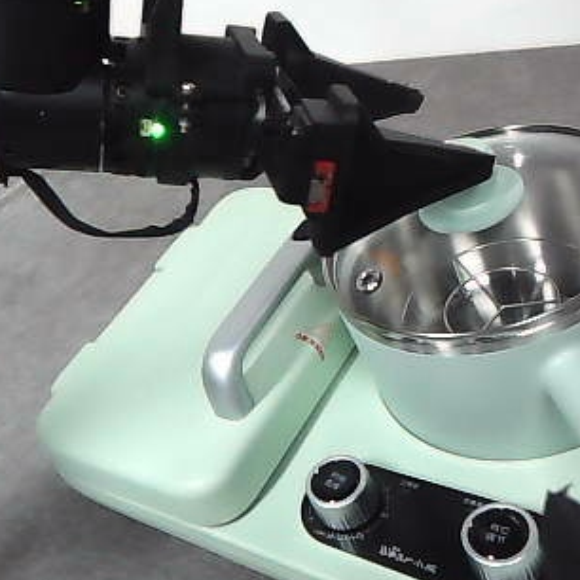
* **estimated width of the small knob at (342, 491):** 3 centimetres.
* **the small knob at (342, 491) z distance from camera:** 43 centimetres.
